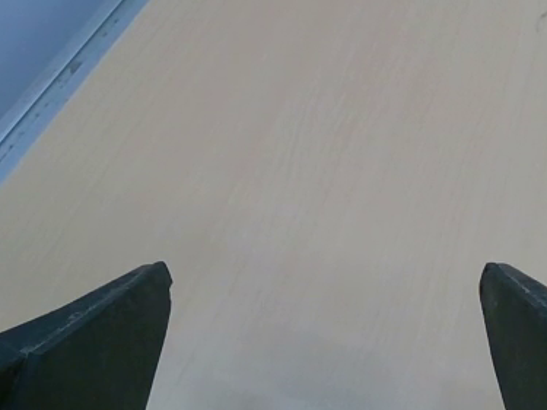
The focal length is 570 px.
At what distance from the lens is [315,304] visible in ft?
0.729

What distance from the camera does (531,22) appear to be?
11.63 inches

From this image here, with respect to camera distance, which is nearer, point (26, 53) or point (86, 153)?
point (86, 153)

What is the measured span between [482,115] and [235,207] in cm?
12.4

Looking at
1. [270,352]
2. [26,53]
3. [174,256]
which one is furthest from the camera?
[26,53]

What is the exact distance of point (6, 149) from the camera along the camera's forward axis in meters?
0.307

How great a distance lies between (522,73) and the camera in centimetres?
27.5

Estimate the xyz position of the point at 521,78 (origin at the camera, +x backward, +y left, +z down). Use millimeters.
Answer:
(-274, -125, -64)

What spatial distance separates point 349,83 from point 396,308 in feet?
0.399

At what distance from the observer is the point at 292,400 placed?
203 mm

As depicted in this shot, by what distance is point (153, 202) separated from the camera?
25.8 centimetres

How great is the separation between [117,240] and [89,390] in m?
0.144

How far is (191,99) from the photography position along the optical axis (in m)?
0.290

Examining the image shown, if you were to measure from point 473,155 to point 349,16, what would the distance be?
0.113 m

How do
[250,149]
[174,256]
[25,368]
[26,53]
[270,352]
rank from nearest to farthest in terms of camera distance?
1. [25,368]
2. [270,352]
3. [174,256]
4. [250,149]
5. [26,53]

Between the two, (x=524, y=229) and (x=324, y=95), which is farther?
(x=324, y=95)

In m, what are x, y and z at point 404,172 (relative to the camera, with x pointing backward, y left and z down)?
(-0.251, -0.059, -0.014)

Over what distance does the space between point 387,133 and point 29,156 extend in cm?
16.7

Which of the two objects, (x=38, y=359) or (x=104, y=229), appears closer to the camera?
(x=38, y=359)

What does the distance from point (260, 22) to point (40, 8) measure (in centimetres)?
12.8

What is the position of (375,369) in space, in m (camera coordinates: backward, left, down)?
(-0.205, -0.037, 0.060)

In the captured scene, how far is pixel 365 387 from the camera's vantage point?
0.662ft

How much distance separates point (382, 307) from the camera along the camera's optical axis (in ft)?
0.714
